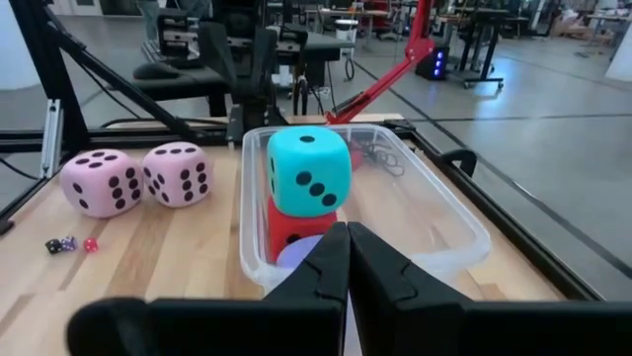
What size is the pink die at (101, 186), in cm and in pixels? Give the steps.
Actual size ≈ 10.3 cm
Edges: (101, 149), (101, 217)
Size in the image = 217 - 149 = 68 px
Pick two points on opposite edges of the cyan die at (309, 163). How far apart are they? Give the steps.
Actual size ≈ 10.5 cm
Edges: (309, 126), (309, 217)
Size in the image = 217 - 126 = 91 px
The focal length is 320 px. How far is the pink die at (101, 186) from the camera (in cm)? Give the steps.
Depth = focal length · actual size / size in the image = 320 · 10.3 / 68 = 48.5 cm
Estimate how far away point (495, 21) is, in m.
4.045
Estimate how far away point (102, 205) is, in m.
0.457
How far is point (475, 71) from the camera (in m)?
4.622
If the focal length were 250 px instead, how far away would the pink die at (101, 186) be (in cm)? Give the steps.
Depth = focal length · actual size / size in the image = 250 · 10.3 / 68 = 37.9 cm
